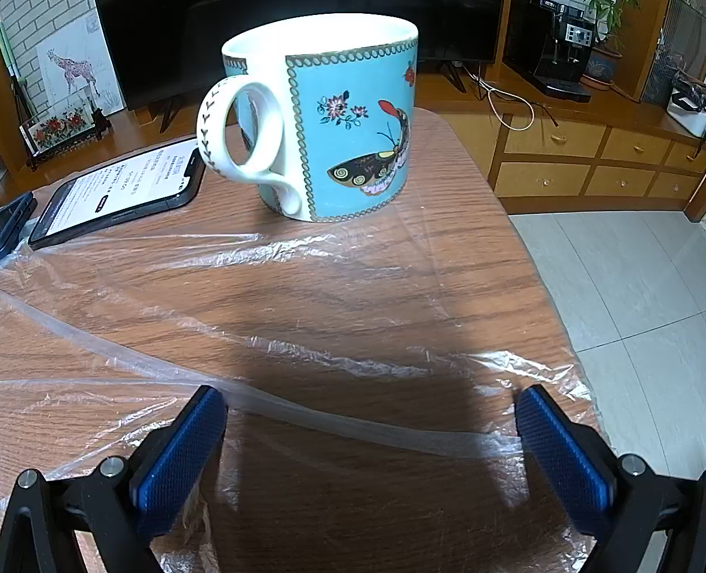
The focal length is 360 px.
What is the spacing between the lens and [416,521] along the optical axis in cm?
8.8

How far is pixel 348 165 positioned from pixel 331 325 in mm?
65

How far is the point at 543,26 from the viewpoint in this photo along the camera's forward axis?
2.730 ft

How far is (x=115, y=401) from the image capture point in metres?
0.114

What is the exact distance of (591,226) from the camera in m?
1.254

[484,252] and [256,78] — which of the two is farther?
[484,252]

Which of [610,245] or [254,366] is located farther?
[610,245]

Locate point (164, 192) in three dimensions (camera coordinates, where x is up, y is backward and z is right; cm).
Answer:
(5.4, -17.8, -10.9)

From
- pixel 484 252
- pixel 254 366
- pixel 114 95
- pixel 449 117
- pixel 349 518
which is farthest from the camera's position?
pixel 114 95

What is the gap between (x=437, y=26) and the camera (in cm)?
85.1

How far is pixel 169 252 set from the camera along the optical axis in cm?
15.9

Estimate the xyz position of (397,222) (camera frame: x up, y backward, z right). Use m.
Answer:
(0.030, -0.161, 0.020)

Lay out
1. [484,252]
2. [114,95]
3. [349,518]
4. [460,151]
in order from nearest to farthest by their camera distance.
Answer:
1. [349,518]
2. [484,252]
3. [460,151]
4. [114,95]

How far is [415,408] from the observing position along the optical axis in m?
0.110

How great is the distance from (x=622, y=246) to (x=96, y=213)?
165.7 cm

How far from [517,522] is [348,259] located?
0.393 ft

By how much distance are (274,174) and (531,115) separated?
3.690 feet

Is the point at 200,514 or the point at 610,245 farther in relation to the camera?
the point at 610,245

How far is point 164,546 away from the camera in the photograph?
0.082 meters

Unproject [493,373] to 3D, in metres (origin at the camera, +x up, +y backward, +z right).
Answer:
(-0.030, -0.115, 0.049)

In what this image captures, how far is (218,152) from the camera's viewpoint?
0.321ft

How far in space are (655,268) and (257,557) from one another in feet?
5.528

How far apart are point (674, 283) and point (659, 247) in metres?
0.217
